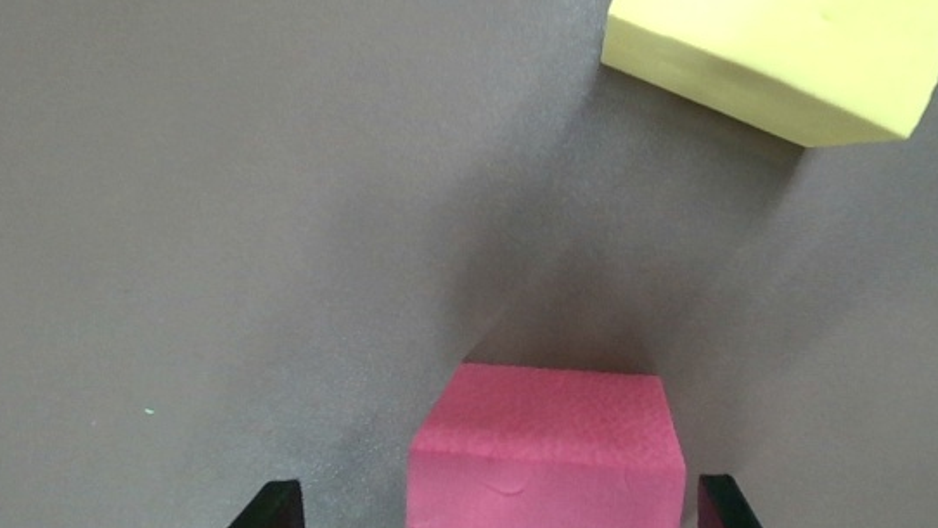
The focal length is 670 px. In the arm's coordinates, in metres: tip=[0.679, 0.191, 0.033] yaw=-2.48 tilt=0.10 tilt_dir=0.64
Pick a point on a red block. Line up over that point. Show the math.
Red block: pixel (544, 511)
Spot straight below the gripper: (501, 488)
Error right in the image ~ 0.012 m
Error up in the image ~ 0.004 m
Image right, in the arm's axes = (cos(yaw), sin(yaw)) = (cos(-2.48), sin(-2.48)) = (-0.789, -0.614)
Image up, in the arm's axes = (-sin(yaw), cos(yaw)) = (0.614, -0.789)
Move = error right * image right + error up * image up = 0.012 * (-0.789, -0.614) + 0.004 * (0.614, -0.789) = (-0.007, -0.011) m
Target = tip + move = (0.679, 0.191) + (-0.007, -0.011) = (0.672, 0.180) m
Distance to move = sqrt((-0.007)**2 + (-0.011)**2) = 0.013 m
Lined up before the move (within 0.02 m)? 0.013 < 0.02, so yes
